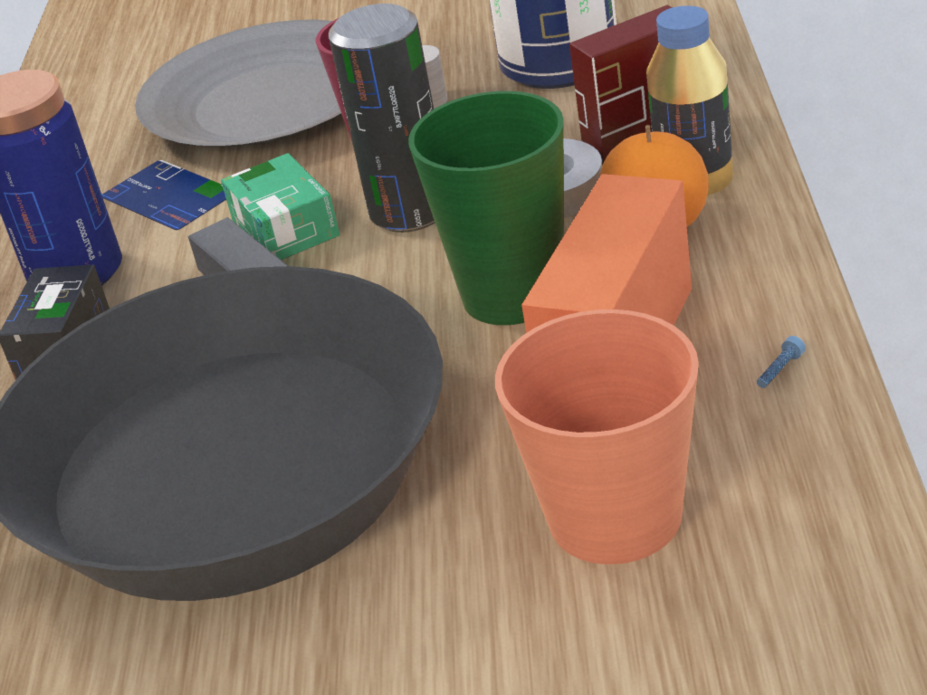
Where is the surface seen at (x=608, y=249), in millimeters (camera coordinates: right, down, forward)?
(75, -50, 824)

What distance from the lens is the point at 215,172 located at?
110.1 centimetres

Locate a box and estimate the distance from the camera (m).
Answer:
(281, 206), 0.988 m

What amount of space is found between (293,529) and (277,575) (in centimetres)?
3.6

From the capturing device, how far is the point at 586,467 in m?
0.697

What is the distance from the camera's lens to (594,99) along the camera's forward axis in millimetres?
991

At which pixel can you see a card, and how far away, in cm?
(167, 195), 108.5 cm

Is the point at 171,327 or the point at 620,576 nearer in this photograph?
the point at 620,576

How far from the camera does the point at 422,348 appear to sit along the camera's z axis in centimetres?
84.0

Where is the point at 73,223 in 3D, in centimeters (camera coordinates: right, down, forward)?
(-23.6, -7.5, 97.0)

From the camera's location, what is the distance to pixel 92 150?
3.787 ft

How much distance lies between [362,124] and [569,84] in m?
0.214

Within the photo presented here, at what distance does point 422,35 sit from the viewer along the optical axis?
48.05 inches

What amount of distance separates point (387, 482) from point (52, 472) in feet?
0.666

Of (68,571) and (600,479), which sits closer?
(600,479)

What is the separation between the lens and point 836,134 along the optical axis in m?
2.533

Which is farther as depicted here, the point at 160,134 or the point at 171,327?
the point at 160,134

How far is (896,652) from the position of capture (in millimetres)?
680

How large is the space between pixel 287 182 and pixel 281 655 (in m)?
0.371
